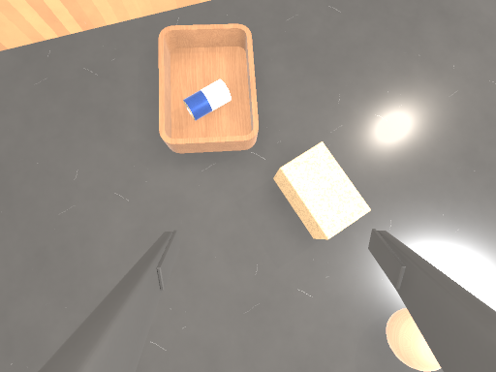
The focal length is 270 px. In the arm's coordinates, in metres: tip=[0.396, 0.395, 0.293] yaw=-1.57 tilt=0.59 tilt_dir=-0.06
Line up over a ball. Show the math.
Ball: at (410, 342)
Going straight down, the gripper lands at: (248, 236)
Offset right in the image ≈ 0.180 m
Offset up in the image ≈ -0.118 m
Image right, in the arm's axes = (cos(yaw), sin(yaw)) = (cos(-1.57), sin(-1.57)) = (0.001, -1.000)
Image up, in the arm's axes = (-sin(yaw), cos(yaw)) = (1.000, 0.001)
Move = offset right × image right + offset up × image up = 0.180 × (0.001, -1.000) + (-0.118) × (1.000, 0.001) = (-0.118, -0.180) m
New position = tip + move = (0.396, 0.395) + (-0.118, -0.180) = (0.278, 0.215) m
Distance to move = √((-0.118)² + (-0.180)²) = 0.215 m
Already lined up (within 0.02 m)? 0.215 ≥ 0.02, so no
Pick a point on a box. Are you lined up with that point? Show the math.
Box: at (321, 193)
Going straight down, the gripper lands at: (248, 236)
Offset right in the image ≈ 0.086 m
Offset up in the image ≈ 0.050 m
Image right, in the arm's axes = (cos(yaw), sin(yaw)) = (cos(-1.57), sin(-1.57)) = (0.001, -1.000)
Image up, in the arm's axes = (-sin(yaw), cos(yaw)) = (1.000, 0.001)
Move = offset right × image right + offset up × image up = 0.086 × (0.001, -1.000) + 0.050 × (1.000, 0.001) = (0.050, -0.086) m
New position = tip + move = (0.396, 0.395) + (0.050, -0.086) = (0.446, 0.309) m
Distance to move = √(0.050² + (-0.086)²) = 0.099 m
Lined up (within 0.02 m)? 0.099 ≥ 0.02, so no
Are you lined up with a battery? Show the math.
Battery: at (207, 99)
Going straight down, the gripper lands at: (248, 236)
Offset right in the image ≈ -0.055 m
Offset up in the image ≈ 0.186 m
Image right, in the arm's axes = (cos(yaw), sin(yaw)) = (cos(-1.57), sin(-1.57)) = (0.001, -1.000)
Image up, in the arm's axes = (-sin(yaw), cos(yaw)) = (1.000, 0.001)
Move = offset right × image right + offset up × image up = -0.055 × (0.001, -1.000) + 0.186 × (1.000, 0.001) = (0.186, 0.055) m
New position = tip + move = (0.396, 0.395) + (0.186, 0.055) = (0.582, 0.450) m
Distance to move = √(0.186² + 0.055²) = 0.194 m
Lined up (within 0.02 m)? 0.194 ≥ 0.02, so no
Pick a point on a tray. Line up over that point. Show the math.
Tray: at (197, 69)
Going straight down, the gripper lands at: (248, 236)
Offset right in the image ≈ -0.077 m
Offset up in the image ≈ 0.253 m
Image right, in the arm's axes = (cos(yaw), sin(yaw)) = (cos(-1.57), sin(-1.57)) = (0.001, -1.000)
Image up, in the arm's axes = (-sin(yaw), cos(yaw)) = (1.000, 0.001)
Move = offset right × image right + offset up × image up = -0.077 × (0.001, -1.000) + 0.253 × (1.000, 0.001) = (0.253, 0.077) m
New position = tip + move = (0.396, 0.395) + (0.253, 0.077) = (0.649, 0.472) m
Distance to move = √(0.253² + 0.077²) = 0.264 m
Already lined up (within 0.02 m)? 0.264 ≥ 0.02, so no
